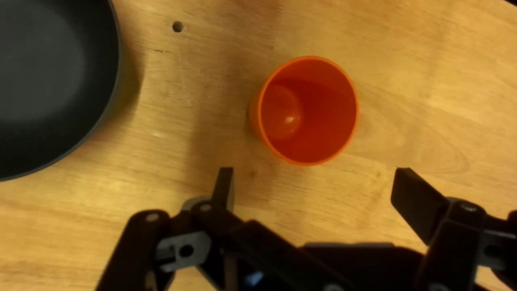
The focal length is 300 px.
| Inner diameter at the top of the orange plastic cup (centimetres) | 7.1 |
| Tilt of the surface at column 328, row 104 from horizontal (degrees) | 85 |
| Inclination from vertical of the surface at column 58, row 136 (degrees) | 27 |
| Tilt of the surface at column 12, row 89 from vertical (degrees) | 90 |
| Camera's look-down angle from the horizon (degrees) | 76 |
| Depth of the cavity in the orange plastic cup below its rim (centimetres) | 8.9 |
